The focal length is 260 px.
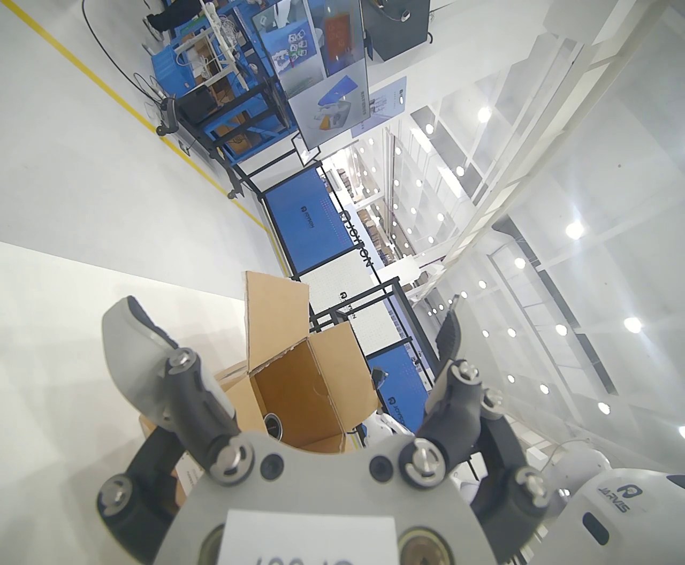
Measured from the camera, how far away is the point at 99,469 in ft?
0.793

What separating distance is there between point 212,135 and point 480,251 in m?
5.946

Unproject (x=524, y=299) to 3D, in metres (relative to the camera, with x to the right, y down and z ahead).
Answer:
(4.148, 0.279, 5.265)

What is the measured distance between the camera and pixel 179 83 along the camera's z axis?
2.351 m

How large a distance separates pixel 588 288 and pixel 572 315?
2.238 feet

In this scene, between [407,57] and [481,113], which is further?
[481,113]

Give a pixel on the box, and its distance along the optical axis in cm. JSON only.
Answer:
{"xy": [305, 380], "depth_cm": 57.9}

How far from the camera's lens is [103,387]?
28.6cm

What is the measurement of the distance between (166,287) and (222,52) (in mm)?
2755

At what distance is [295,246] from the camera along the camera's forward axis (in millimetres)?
3629

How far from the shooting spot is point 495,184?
4258mm

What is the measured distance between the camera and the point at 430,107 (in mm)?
4268

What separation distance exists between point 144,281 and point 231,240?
2083mm

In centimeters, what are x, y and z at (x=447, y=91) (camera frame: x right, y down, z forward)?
(166.1, -269.5, 340.3)

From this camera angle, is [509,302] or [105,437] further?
[509,302]

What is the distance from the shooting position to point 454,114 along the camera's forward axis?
4.228 metres

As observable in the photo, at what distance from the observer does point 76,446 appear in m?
0.233

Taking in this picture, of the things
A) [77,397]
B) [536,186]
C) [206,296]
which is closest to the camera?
[77,397]
